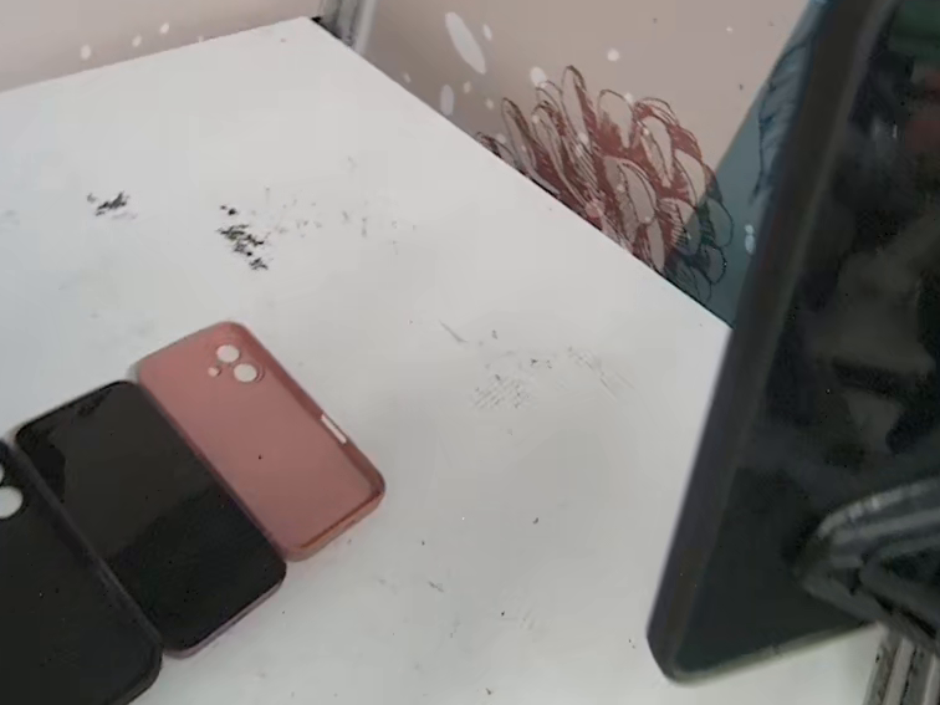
Where should a robot be, left or right of the angled phone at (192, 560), to pull it away from the side edge of the picture it's nearest?
A: left
B: right
=> B
To slide the angled phone away from the centre of the photo, which side of it should I push, left or right?
A: left
B: right
=> B
